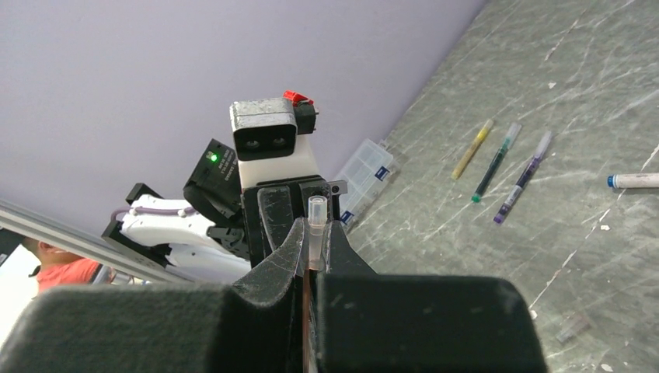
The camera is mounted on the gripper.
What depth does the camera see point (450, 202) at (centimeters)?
55.6 centimetres or so.
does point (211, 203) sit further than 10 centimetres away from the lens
yes
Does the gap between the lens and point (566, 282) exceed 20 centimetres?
yes
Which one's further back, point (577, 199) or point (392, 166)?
Point (392, 166), I'd say.
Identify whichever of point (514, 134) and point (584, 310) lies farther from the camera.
Point (514, 134) is further away.
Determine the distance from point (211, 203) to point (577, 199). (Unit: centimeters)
Around 41.7 centimetres.
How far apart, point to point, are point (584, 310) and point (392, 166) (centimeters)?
41.9 centimetres
